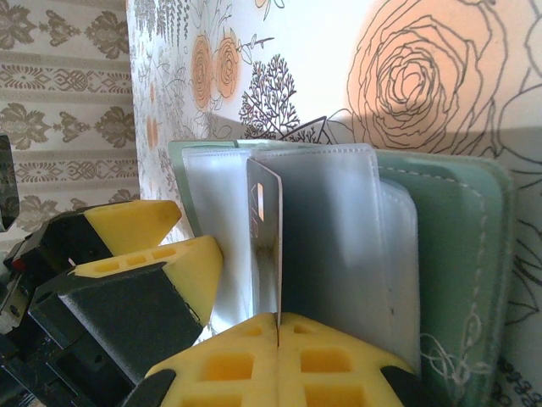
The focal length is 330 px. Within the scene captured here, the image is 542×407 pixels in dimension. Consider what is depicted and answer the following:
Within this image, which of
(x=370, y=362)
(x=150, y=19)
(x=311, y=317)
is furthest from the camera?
(x=150, y=19)

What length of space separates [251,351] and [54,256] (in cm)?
16.3

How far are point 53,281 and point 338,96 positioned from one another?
128mm

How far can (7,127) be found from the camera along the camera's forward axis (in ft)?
1.60

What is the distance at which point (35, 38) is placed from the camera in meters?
0.47

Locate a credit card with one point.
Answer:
(264, 224)

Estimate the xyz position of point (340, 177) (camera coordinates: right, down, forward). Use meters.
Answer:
(0.015, -0.006, 0.075)

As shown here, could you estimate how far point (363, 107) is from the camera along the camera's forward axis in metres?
0.08

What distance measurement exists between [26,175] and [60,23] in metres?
0.24

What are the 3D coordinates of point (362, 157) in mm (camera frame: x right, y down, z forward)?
(18, -9, 68)

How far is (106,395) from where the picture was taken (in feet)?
0.45

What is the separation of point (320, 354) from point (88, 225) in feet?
0.67

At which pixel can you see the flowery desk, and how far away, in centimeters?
(423, 76), 6.3 centimeters

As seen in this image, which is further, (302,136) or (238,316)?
(238,316)

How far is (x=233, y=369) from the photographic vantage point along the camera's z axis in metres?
0.07

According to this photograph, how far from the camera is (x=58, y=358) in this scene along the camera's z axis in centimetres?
12.3

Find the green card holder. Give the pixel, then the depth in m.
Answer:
(461, 246), 0.057 m

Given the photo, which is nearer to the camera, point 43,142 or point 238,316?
point 238,316

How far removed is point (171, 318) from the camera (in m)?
0.14

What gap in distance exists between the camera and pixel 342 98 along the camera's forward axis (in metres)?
0.08
